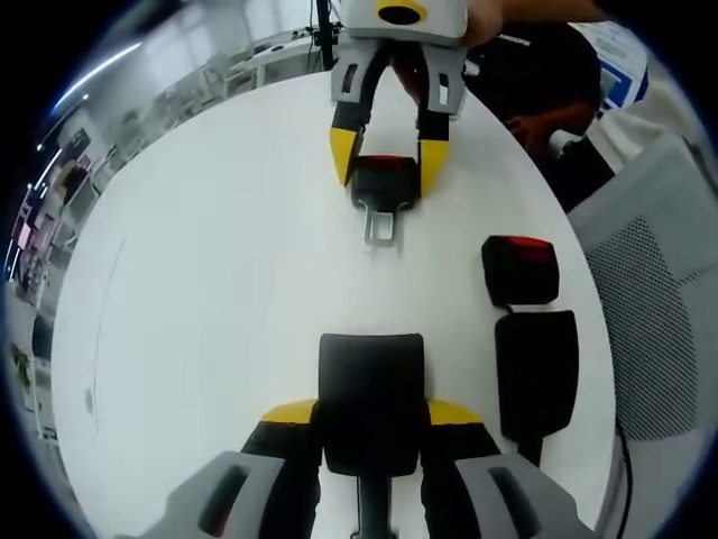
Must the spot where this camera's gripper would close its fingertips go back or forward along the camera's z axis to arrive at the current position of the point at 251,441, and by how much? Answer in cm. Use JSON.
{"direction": "back", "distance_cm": 5.1}

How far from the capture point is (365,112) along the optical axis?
0.489 feet

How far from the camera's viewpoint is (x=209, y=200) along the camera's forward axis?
19.8cm

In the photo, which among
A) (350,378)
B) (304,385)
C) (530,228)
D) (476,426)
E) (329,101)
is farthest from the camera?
(329,101)

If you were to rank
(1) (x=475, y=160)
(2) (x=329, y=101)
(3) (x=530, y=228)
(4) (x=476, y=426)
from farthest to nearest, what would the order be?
(2) (x=329, y=101) → (1) (x=475, y=160) → (3) (x=530, y=228) → (4) (x=476, y=426)

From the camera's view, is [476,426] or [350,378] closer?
[476,426]

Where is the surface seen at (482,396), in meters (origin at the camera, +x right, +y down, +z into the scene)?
(0.069, 0.067, 0.120)

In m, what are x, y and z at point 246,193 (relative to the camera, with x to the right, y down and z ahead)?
(-0.117, -0.087, 0.195)

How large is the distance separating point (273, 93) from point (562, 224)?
504mm

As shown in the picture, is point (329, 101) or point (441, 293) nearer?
point (441, 293)

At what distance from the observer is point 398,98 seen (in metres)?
0.267

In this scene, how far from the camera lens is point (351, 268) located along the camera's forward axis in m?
0.157

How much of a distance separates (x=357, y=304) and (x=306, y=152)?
6.86 inches

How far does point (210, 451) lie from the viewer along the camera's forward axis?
0.347 feet

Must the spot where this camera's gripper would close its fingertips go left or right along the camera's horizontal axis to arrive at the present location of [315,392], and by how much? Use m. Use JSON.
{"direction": "left", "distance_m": 0.034}

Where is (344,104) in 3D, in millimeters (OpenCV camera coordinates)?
(-17, -137, 143)

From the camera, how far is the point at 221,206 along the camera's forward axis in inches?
7.55

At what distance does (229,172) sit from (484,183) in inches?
10.54

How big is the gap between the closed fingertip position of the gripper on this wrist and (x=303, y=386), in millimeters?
43

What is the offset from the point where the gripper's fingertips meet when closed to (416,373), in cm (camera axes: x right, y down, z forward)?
(1.8, -2.0, -1.8)

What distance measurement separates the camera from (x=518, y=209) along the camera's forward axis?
0.576 feet

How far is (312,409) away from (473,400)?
0.304ft

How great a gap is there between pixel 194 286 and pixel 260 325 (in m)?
0.076

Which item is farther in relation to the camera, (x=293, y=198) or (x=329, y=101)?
(x=329, y=101)

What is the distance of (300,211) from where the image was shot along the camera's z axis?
0.180 meters

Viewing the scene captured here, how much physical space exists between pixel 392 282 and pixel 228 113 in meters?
0.452

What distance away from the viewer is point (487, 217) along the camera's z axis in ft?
0.564
